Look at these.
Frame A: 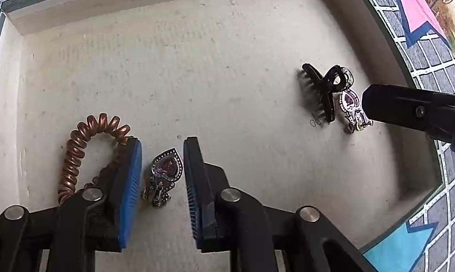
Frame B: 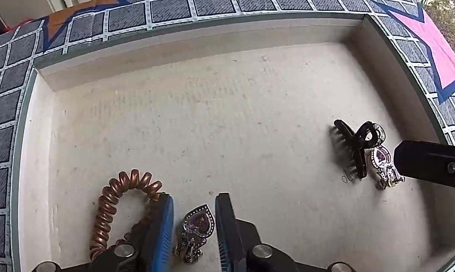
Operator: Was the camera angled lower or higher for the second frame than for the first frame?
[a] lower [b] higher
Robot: b
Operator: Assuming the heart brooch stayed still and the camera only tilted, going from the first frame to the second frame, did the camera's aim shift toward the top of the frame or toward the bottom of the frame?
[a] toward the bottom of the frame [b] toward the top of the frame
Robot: b
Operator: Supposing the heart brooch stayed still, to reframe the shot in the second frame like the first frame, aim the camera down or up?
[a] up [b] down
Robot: b
